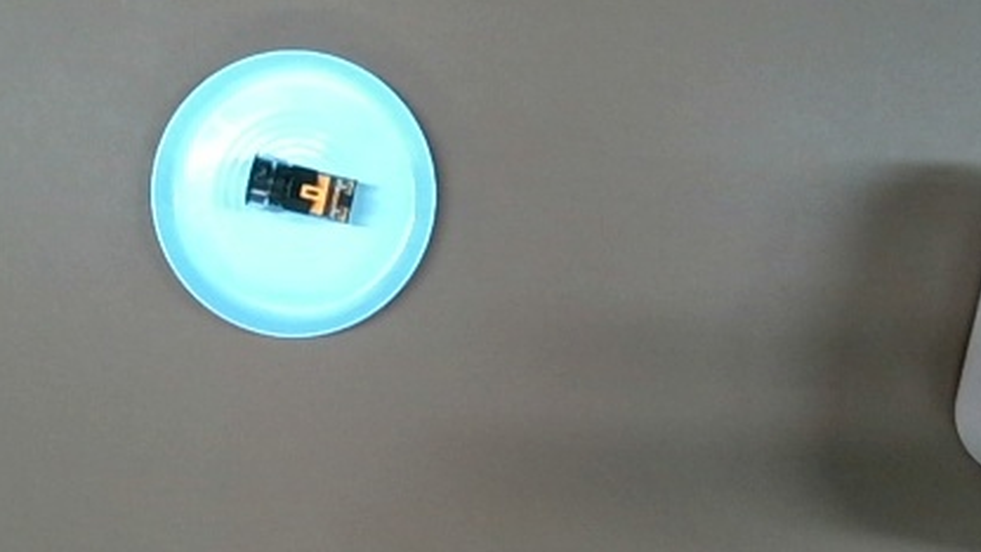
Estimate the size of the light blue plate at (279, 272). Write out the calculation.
Physical size ≈ 18.5 cm
Edges: (293, 50), (293, 336)
Apparent size = 336 - 50 = 286 px
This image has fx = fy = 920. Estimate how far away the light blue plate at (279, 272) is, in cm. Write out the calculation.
Depth = focal length × physical size / apparent size = 920 × 18.5 / 286 = 59.5 cm
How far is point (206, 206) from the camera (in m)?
0.606
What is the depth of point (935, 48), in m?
0.599
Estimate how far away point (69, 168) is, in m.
0.613
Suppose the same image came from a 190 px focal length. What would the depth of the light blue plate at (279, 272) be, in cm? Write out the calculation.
Depth = focal length × physical size / apparent size = 190 × 18.5 / 286 = 12.3 cm
